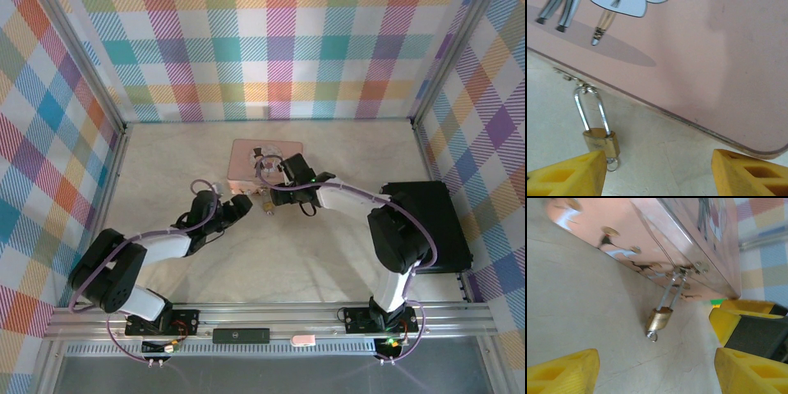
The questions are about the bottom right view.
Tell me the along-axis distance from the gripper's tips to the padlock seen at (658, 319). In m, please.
0.083 m
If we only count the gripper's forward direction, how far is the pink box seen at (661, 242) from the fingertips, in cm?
7.0 cm
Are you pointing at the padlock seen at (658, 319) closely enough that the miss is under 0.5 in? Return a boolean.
false
